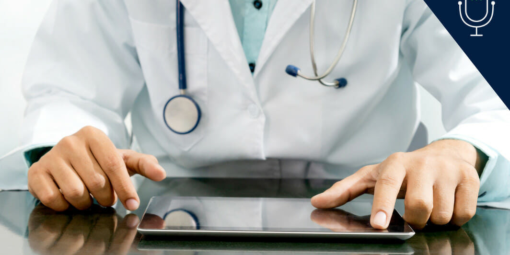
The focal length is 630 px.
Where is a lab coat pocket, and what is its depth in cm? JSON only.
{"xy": [168, 73], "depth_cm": 75.2}
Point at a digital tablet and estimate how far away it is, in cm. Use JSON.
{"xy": [263, 218], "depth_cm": 53.0}
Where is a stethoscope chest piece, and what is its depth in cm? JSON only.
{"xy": [181, 114], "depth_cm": 73.7}
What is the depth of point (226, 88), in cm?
73.7
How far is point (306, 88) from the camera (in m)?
0.731
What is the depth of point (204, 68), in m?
0.740
